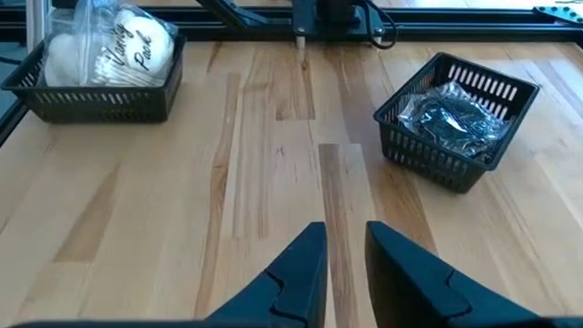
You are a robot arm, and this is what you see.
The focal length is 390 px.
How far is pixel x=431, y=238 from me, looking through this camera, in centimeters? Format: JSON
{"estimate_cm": 31.8}
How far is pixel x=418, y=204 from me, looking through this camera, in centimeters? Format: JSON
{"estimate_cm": 34.4}
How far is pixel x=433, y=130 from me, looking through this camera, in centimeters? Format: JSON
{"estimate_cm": 36.4}
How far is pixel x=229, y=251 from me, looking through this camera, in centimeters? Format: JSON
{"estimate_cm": 31.3}
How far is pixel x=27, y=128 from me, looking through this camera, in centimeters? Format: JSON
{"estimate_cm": 42.2}
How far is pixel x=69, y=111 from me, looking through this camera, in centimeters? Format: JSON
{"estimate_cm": 41.1}
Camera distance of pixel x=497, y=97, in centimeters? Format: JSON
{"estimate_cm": 40.8}
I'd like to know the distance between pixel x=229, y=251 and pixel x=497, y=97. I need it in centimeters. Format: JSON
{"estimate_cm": 31.9}
